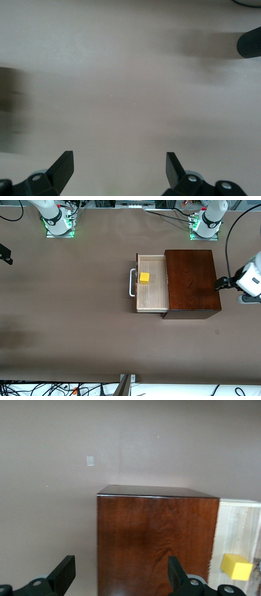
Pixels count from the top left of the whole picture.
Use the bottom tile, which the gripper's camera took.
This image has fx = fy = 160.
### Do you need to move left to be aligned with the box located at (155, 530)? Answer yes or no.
no

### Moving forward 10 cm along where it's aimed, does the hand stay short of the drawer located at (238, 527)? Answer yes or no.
yes

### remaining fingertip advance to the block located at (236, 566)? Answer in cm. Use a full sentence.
Depth-wise, along the approach, the block located at (236, 566) lies in front of the fingers by 23.8 cm.

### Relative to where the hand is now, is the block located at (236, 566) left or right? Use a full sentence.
Horizontally, the block located at (236, 566) is offset from the gripper to the right.

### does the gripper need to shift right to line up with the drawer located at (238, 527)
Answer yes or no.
yes

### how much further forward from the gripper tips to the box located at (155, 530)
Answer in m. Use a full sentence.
The remaining forward travel before the fingers are even with the box located at (155, 530) is 0.167 m.

